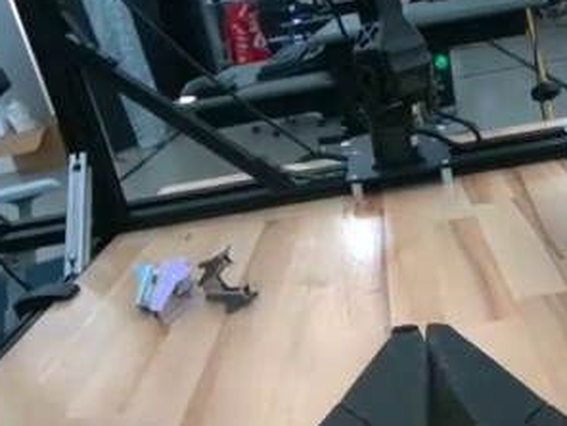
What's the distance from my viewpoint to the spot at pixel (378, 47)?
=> 0.681 m
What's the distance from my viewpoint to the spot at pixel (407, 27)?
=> 0.691 m
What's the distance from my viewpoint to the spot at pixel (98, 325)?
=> 0.576 m
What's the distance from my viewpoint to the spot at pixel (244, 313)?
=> 0.531 m
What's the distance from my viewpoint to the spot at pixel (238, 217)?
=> 0.766 m
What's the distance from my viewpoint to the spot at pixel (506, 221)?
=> 0.574 m
